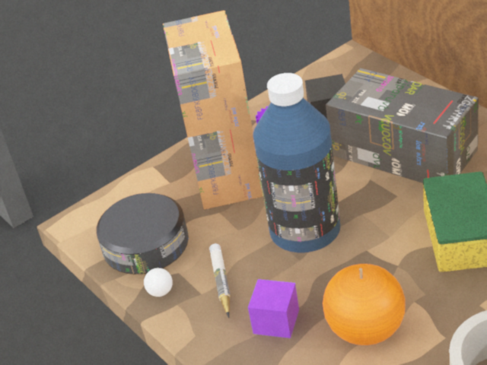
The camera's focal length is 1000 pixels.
How far do you reckon pixel (x=459, y=150) is from the pen at (x=221, y=277)? Use a full sentence. Answer: In the real scene, pixel (x=459, y=150) and the pen at (x=221, y=277) are separated by 26.3 cm, point to point.
what depth is the box at (x=214, y=108) at
Use a full sentence. Answer: In camera coordinates, the box at (x=214, y=108) has a depth of 93.0 cm.
What depth would a depth sensor at the camera report for pixel (x=328, y=251)? Use a full sentence. Answer: In this image, the depth of pixel (x=328, y=251) is roughly 93.5 cm.
Is it the case that pixel (x=334, y=287) is closer to the camera than pixel (x=459, y=150)? Answer: Yes
Does the pen at (x=221, y=277) or pixel (x=437, y=80) sit farther from the camera? Use a full sentence. Answer: Checking the pen at (x=221, y=277) against pixel (x=437, y=80), the farther from the camera turns out to be pixel (x=437, y=80).
Guess how far the block at (x=274, y=308) is from the lens. Use a full sentence. Answer: The distance between the lens and the block at (x=274, y=308) is 84.4 cm.
If I'm looking through this camera, how far away is pixel (x=348, y=92)? Use a full sentence. Answer: Pixel (x=348, y=92) lies at roughly 100.9 cm from the camera.
closest to cam between pixel (x=303, y=157) and pixel (x=345, y=153)? Use a full sentence. Answer: Comparing how far pixel (x=303, y=157) and pixel (x=345, y=153) are from the camera, the nearer is pixel (x=303, y=157).
